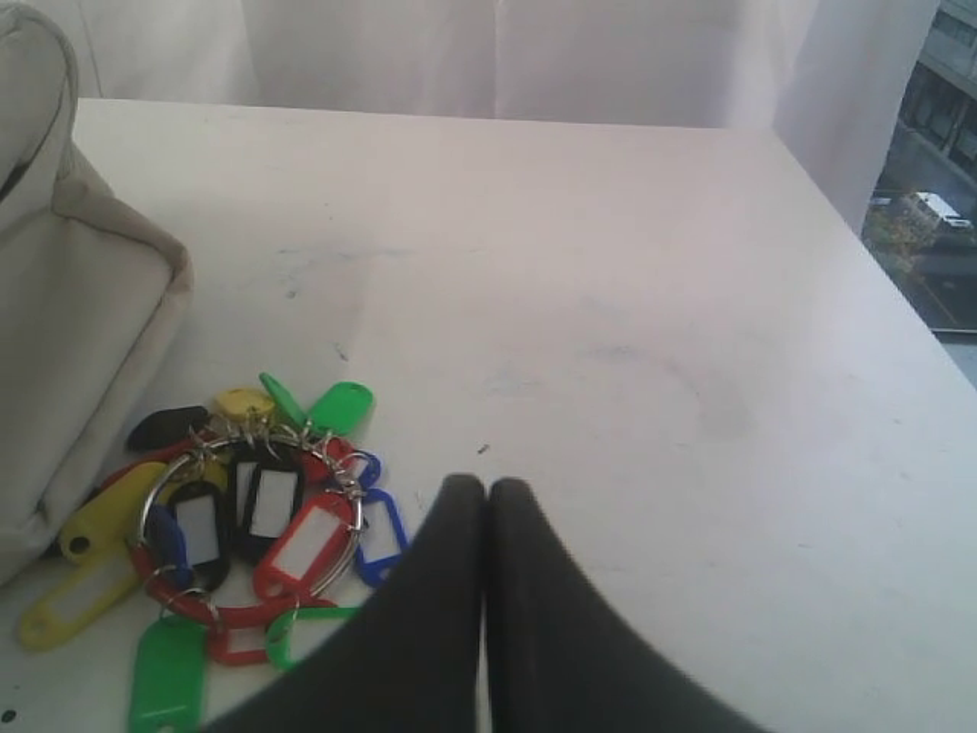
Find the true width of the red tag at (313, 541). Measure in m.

0.02 metres

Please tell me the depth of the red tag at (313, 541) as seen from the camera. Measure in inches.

12 inches

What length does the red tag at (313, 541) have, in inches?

2 inches

